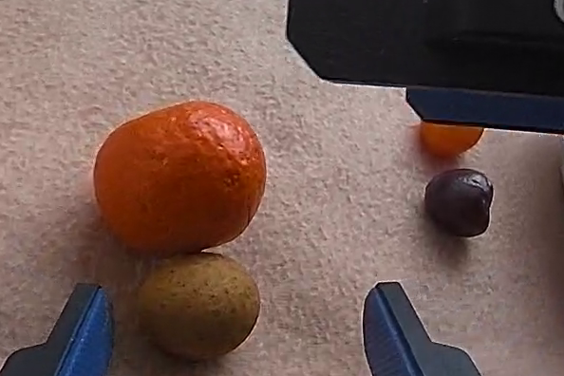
Input: If the dark plum were pulled directly toward the mandarin @ (179, 176), would it move to the left or right in the image?
Output: left
Input: If the dark plum were exchanged with the mandarin @ (179, 176), would the dark plum have to travel rightward in the camera's view?
Output: no
Input: Is it correct to say that the dark plum sits nearer to the camera than the mandarin @ (179, 176)?
Output: no
